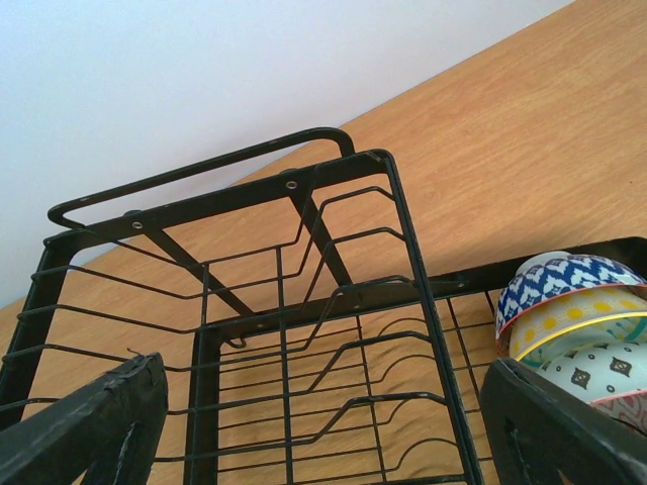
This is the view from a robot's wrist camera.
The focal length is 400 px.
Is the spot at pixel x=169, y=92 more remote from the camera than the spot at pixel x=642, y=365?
yes
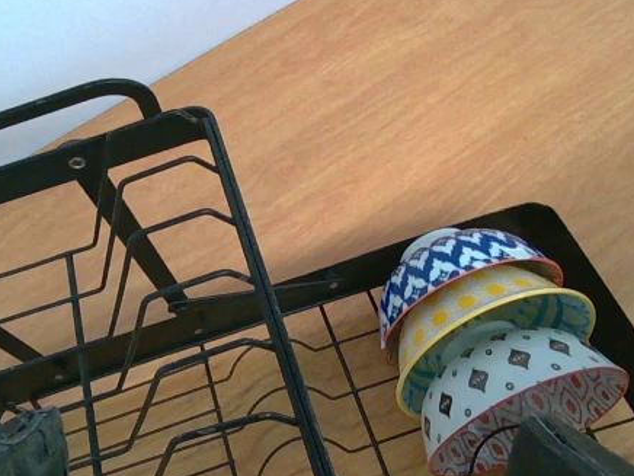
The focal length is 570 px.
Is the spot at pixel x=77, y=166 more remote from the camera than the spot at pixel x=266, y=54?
no
